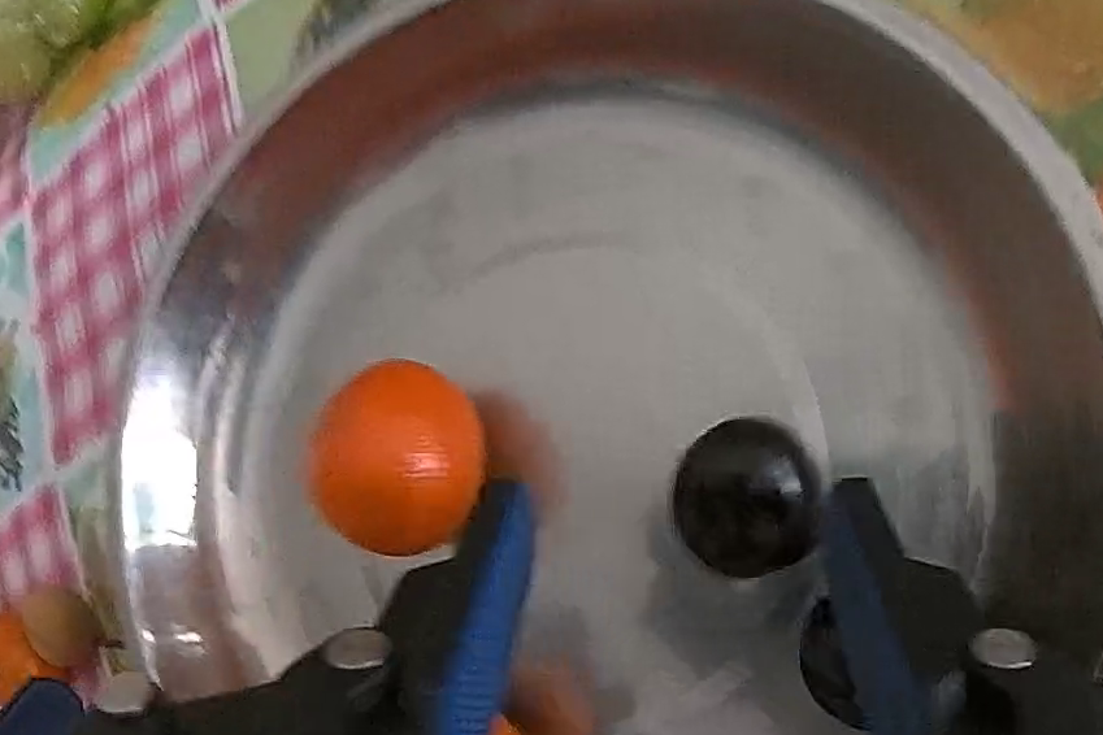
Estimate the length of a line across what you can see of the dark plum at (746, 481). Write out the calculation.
Real size ≈ 3.0 cm
Edge pixels: (746, 417), (746, 579)
Size in the image = 579 - 417 = 162 px
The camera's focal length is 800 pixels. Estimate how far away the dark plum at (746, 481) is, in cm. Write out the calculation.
Depth = focal length * real size / size in the image = 800 * 3.0 / 162 = 14.8 cm
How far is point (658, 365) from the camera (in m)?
0.174
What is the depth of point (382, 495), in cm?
14.4
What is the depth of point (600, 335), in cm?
17.9
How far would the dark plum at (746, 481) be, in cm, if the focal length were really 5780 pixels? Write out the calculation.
Depth = focal length * real size / size in the image = 5780 * 3.0 / 162 = 107.0 cm
